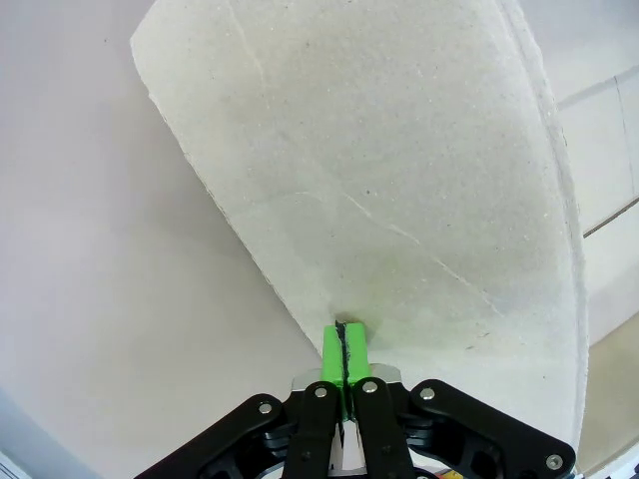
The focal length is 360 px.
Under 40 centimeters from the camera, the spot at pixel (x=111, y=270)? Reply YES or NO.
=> YES.
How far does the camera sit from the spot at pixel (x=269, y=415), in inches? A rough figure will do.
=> 4
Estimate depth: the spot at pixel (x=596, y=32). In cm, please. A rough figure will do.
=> 14
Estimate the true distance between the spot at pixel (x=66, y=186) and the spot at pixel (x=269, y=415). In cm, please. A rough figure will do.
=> 18
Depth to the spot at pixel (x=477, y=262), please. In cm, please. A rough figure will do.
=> 12
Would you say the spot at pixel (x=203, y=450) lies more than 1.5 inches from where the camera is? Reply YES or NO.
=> YES.
